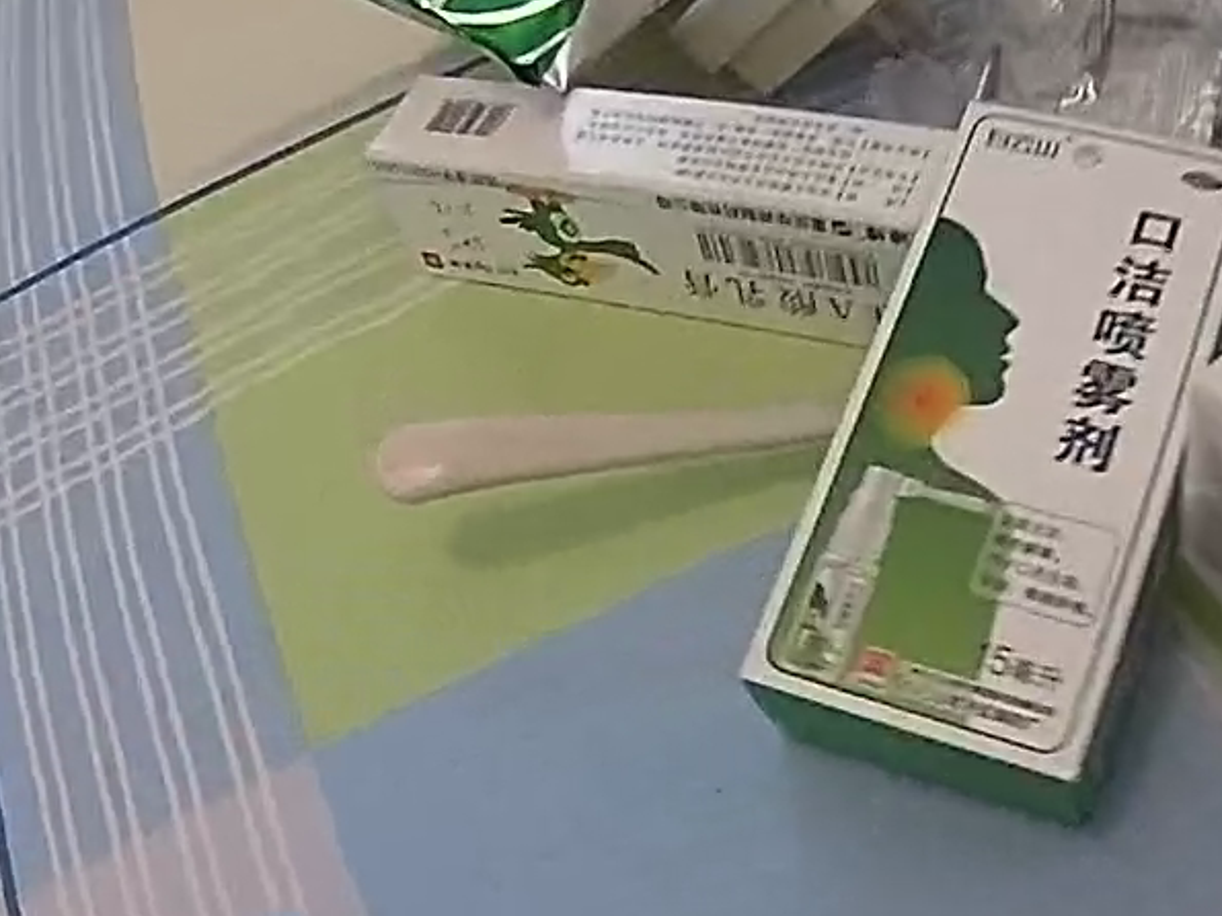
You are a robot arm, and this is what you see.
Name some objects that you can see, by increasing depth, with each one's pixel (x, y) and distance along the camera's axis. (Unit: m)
- white spoon: [413, 463], 0.270 m
- white cardboard box: [806, 222], 0.279 m

